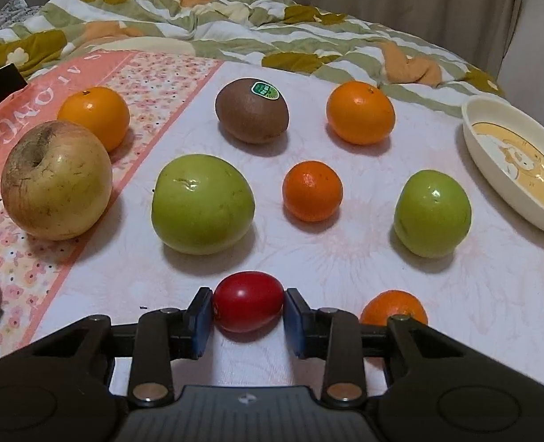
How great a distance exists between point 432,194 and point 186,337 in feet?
0.50

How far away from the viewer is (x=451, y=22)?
3.679 ft

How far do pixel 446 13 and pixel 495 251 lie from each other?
4.652ft

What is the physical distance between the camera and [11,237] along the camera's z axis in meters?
0.17

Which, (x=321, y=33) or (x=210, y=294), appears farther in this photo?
(x=321, y=33)

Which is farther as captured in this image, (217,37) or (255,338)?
(217,37)

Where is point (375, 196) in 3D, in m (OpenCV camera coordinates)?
(0.075, -0.017, 0.232)

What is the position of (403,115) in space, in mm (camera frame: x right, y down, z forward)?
(137, -108, 312)

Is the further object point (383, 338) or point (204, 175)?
point (204, 175)

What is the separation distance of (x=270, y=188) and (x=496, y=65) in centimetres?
145.1

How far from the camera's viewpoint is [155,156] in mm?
234

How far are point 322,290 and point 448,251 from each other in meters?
0.08

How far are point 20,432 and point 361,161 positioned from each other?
0.858 feet

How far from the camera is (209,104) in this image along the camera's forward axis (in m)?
0.28

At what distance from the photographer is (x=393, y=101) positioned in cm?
32.8

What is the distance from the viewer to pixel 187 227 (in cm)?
15.8

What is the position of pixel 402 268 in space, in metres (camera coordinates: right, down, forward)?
(0.082, 0.030, 0.196)

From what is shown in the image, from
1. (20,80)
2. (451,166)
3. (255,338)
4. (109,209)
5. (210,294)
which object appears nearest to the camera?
(210,294)

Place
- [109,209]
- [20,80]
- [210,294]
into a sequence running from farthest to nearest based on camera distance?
1. [20,80]
2. [109,209]
3. [210,294]

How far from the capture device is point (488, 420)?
0.04 m

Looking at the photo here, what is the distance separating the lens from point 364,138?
0.25 meters

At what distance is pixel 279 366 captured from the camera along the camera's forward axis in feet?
0.50

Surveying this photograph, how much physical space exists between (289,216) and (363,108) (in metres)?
0.11
